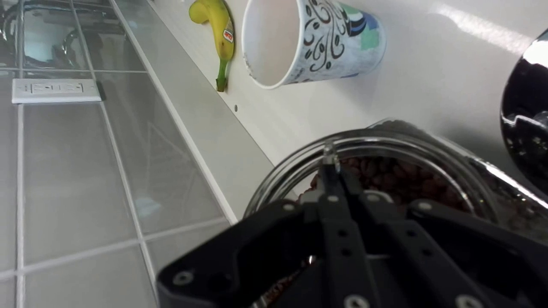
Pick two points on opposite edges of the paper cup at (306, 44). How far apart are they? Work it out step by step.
Actual size ≈ 13.3 cm
Opposite edges: (242, 44), (385, 44)
Size in pixels = 385 − 242 = 143 px
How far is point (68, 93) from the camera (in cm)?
50.0
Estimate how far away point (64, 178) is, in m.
0.377
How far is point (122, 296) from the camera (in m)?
0.290
